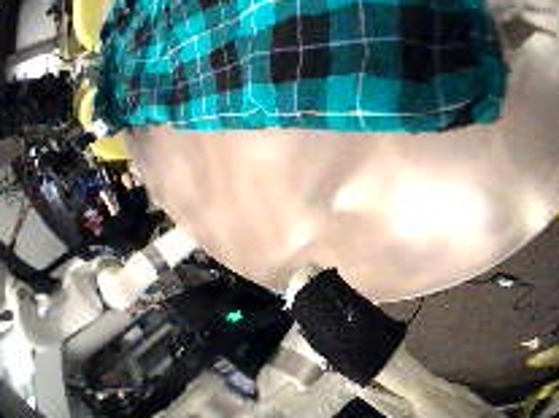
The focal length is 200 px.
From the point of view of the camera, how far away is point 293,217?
0.231 metres

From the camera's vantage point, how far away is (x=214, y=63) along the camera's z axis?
0.533ft

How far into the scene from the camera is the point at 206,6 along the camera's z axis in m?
0.127

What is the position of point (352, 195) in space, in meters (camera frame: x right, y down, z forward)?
(0.064, -0.011, 0.172)

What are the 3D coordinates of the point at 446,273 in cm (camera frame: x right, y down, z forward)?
(15.5, 6.8, 15.4)

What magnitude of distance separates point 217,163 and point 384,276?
24.3 centimetres

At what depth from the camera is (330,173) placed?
17.3 cm

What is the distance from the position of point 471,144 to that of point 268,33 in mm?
160

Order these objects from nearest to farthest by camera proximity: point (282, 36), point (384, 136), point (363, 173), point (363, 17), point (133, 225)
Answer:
point (363, 17)
point (282, 36)
point (384, 136)
point (363, 173)
point (133, 225)

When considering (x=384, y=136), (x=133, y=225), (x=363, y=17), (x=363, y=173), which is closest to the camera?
(x=363, y=17)

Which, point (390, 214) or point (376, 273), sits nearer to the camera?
point (390, 214)

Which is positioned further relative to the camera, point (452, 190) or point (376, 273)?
point (376, 273)

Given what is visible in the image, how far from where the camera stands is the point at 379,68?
3.29 inches

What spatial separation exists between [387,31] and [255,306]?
0.606m

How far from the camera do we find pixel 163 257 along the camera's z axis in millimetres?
535

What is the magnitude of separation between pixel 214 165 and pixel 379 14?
0.247m

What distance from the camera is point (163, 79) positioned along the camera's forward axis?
209mm

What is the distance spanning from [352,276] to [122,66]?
1.600ft

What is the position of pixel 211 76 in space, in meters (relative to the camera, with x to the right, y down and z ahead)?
(-0.070, -0.130, 0.173)

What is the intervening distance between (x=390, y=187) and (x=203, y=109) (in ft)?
0.656

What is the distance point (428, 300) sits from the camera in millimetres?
1102

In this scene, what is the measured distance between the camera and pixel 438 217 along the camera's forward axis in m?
0.136

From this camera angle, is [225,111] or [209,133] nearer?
[225,111]
